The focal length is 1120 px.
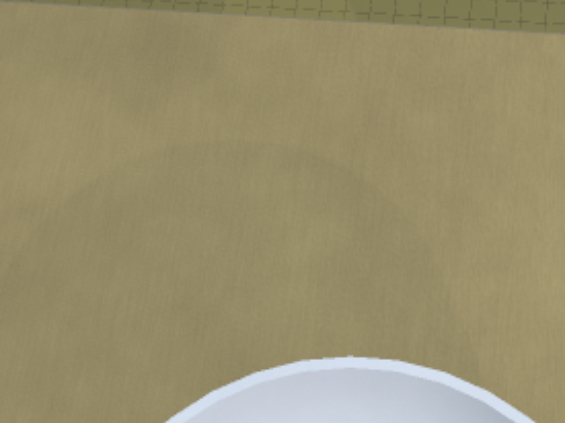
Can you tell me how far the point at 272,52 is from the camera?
0.389 metres

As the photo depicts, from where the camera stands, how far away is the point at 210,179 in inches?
14.55

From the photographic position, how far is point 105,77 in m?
0.392

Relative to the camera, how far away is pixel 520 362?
329 millimetres

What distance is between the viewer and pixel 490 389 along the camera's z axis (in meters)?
0.327

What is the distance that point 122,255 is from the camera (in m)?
0.361

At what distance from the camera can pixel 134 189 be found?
1.218 feet

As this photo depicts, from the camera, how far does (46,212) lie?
1.219ft
